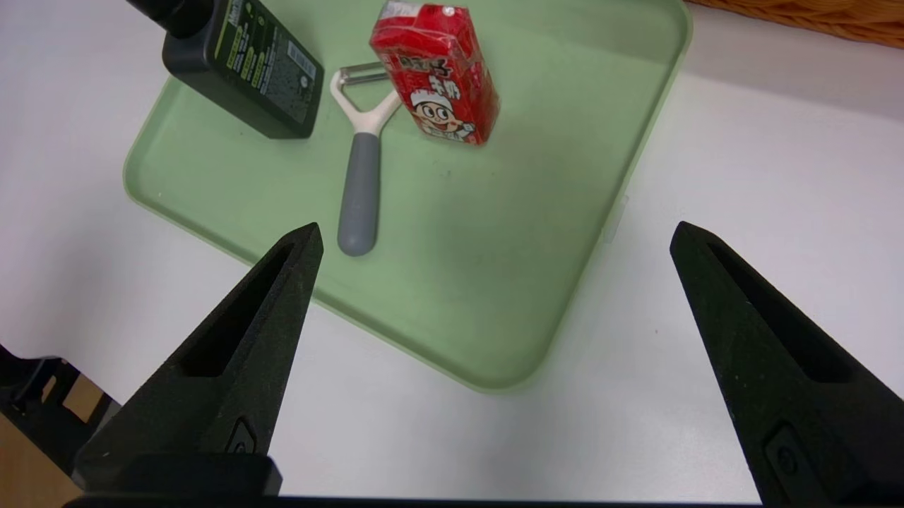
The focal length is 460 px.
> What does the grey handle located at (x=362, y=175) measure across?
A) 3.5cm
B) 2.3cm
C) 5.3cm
B
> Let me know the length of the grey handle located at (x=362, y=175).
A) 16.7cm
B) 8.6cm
B
